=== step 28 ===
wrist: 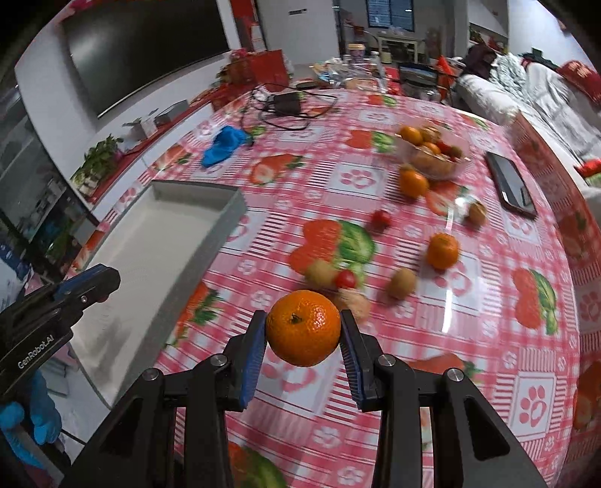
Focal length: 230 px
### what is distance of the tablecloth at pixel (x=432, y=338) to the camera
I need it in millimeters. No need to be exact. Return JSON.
{"answer_mm": 166}

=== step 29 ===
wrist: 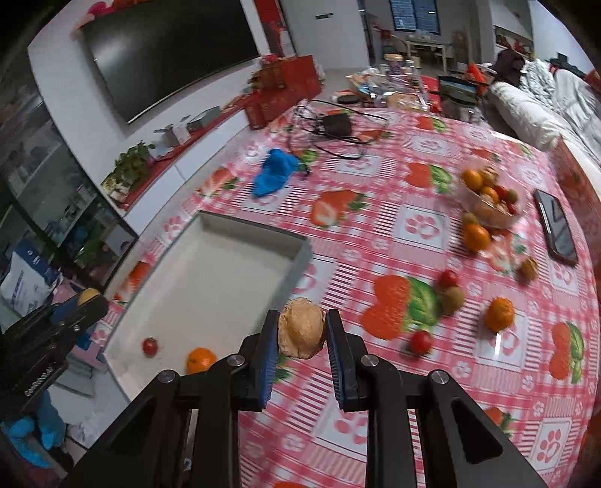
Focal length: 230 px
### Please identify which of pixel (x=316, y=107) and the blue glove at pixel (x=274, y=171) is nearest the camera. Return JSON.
{"answer": "blue glove at pixel (x=274, y=171)"}

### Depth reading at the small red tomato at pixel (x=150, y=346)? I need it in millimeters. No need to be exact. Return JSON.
{"answer_mm": 232}

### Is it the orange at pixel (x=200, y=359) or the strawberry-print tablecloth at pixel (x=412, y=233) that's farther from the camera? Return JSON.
{"answer": "strawberry-print tablecloth"}

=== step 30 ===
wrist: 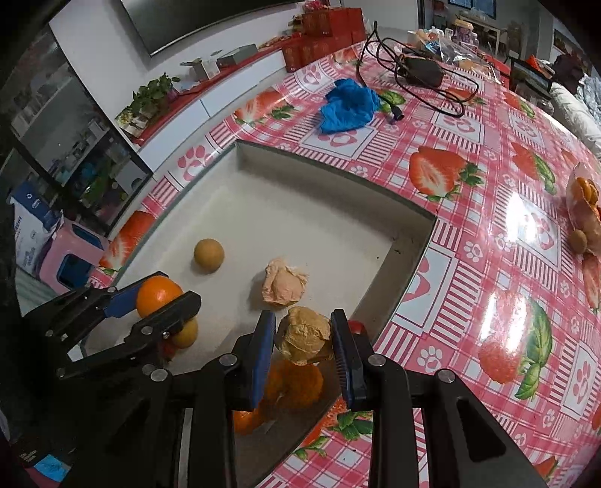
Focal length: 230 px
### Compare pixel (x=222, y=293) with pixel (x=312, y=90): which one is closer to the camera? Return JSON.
{"answer": "pixel (x=222, y=293)"}

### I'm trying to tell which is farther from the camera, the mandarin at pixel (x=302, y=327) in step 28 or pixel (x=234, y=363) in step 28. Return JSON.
{"answer": "mandarin at pixel (x=302, y=327) in step 28"}

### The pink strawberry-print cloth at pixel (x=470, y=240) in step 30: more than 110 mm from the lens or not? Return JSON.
{"answer": true}

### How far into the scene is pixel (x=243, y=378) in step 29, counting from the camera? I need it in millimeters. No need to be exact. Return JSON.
{"answer_mm": 71}

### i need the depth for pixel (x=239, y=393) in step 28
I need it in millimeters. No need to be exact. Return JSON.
{"answer_mm": 64}

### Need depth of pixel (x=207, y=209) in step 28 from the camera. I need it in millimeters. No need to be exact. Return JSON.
{"answer_mm": 297}

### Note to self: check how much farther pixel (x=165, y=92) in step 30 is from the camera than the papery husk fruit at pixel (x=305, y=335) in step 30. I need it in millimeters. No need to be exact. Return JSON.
{"answer_mm": 900}

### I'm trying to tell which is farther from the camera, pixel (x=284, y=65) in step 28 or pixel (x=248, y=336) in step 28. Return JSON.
{"answer": "pixel (x=284, y=65) in step 28"}

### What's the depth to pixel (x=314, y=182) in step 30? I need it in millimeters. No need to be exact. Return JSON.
{"answer_mm": 194}

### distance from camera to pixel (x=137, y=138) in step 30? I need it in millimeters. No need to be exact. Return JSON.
{"answer_mm": 1007}

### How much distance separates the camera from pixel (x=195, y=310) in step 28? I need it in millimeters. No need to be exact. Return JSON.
{"answer_mm": 214}

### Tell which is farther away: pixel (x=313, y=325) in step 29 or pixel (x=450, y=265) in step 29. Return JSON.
{"answer": "pixel (x=450, y=265) in step 29"}

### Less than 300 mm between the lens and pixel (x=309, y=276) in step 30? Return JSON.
{"answer": true}

